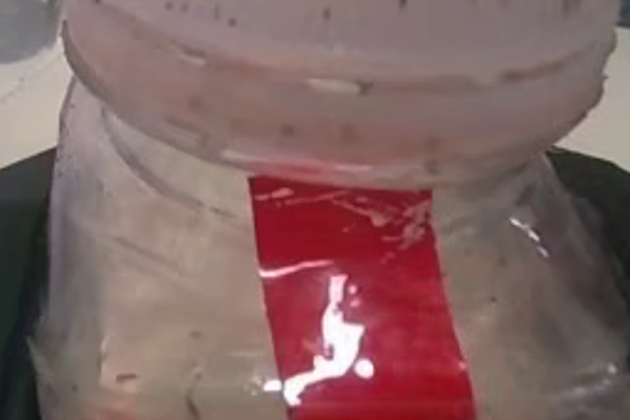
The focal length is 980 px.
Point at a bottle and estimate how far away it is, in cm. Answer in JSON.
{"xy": [448, 413], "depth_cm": 5.7}
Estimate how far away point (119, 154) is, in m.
0.066
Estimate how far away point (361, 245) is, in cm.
6.1
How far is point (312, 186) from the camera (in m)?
0.062
